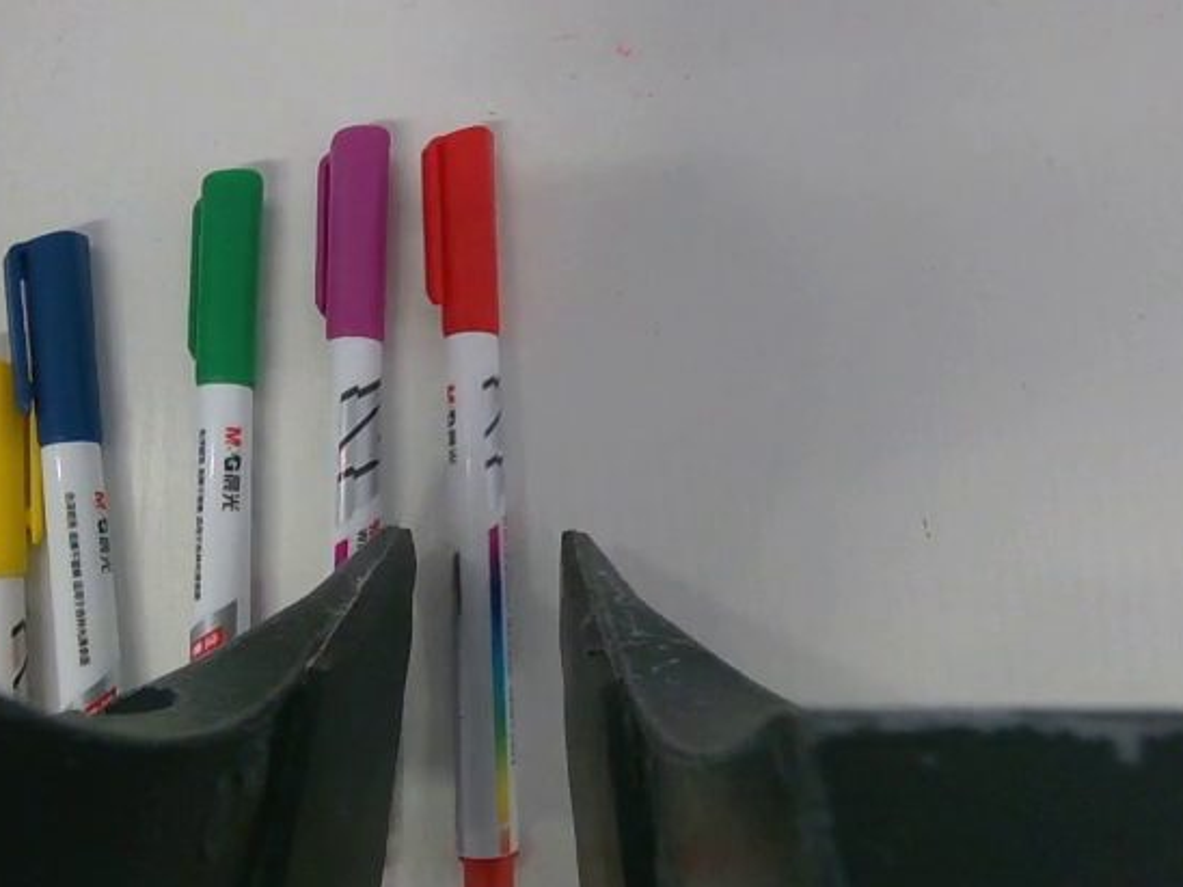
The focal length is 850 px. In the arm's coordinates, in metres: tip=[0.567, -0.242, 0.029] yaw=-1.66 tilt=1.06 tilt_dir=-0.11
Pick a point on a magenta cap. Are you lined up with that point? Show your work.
Magenta cap: pixel (355, 171)
Where the gripper would land if it went straight down: (527, 558)
Gap right in the picture ≈ -0.034 m
Gap up in the picture ≈ 0.073 m
Picture right, in the arm's axes = (cos(yaw), sin(yaw)) = (cos(-1.66), sin(-1.66)) = (-0.089, -0.996)
Picture up, in the arm's axes = (-sin(yaw), cos(yaw)) = (0.996, -0.089)
Move = gap right × picture right + gap up × picture up = -0.034 × (-0.089, -0.996) + 0.073 × (0.996, -0.089) = (0.076, 0.027) m
Goal = tip + move = (0.567, -0.242) + (0.076, 0.027) = (0.643, -0.215) m
Distance to move = √(0.076² + 0.027²) = 0.081 m
Lined up (within 0.02 m)? 0.081 ≥ 0.02, so no
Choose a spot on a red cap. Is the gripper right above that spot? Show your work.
Red cap: pixel (460, 160)
Where the gripper would land if it went straight down: (527, 558)
Gap right in the picture ≈ -0.013 m
Gap up in the picture ≈ 0.075 m
Picture right, in the arm's axes = (cos(yaw), sin(yaw)) = (cos(-1.66), sin(-1.66)) = (-0.089, -0.996)
Picture up, in the arm's axes = (-sin(yaw), cos(yaw)) = (0.996, -0.089)
Move = gap right × picture right + gap up × picture up = -0.013 × (-0.089, -0.996) + 0.075 × (0.996, -0.089) = (0.076, 0.006) m
Goal = tip + move = (0.567, -0.242) + (0.076, 0.006) = (0.643, -0.236) m
Distance to move = √(0.076² + 0.006²) = 0.076 m
Lined up (within 0.02 m)? 0.076 ≥ 0.02, so no
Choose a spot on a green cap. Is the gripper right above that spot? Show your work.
Green cap: pixel (225, 257)
Where the gripper would land if it went straight down: (527, 558)
Gap right in the picture ≈ -0.057 m
Gap up in the picture ≈ 0.055 m
Picture right, in the arm's axes = (cos(yaw), sin(yaw)) = (cos(-1.66), sin(-1.66)) = (-0.089, -0.996)
Picture up, in the arm's axes = (-sin(yaw), cos(yaw)) = (0.996, -0.089)
Move = gap right × picture right + gap up × picture up = -0.057 × (-0.089, -0.996) + 0.055 × (0.996, -0.089) = (0.060, 0.052) m
Goal = tip + move = (0.567, -0.242) + (0.060, 0.052) = (0.627, -0.190) m
Distance to move = √(0.060² + 0.052²) = 0.079 m
Lined up (within 0.02 m)? 0.079 ≥ 0.02, so no
